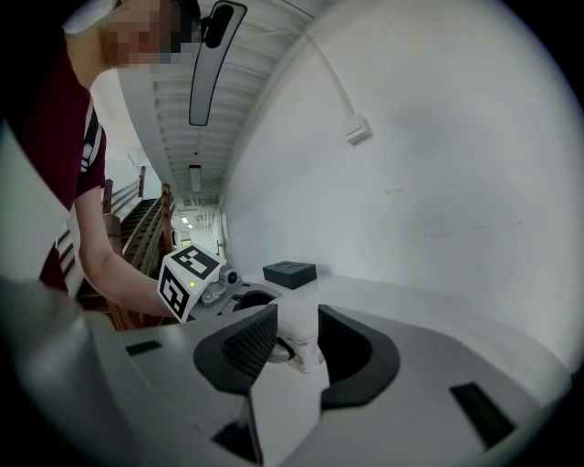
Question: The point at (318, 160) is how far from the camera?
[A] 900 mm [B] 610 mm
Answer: B

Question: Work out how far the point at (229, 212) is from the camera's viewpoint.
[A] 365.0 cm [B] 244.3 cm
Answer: B

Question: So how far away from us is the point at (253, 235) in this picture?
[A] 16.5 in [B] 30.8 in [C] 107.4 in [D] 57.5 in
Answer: D

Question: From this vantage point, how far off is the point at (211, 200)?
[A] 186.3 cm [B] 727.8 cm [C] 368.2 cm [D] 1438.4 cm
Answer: C

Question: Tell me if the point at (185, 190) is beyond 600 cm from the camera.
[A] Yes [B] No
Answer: B

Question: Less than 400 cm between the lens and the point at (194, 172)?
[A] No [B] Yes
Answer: B

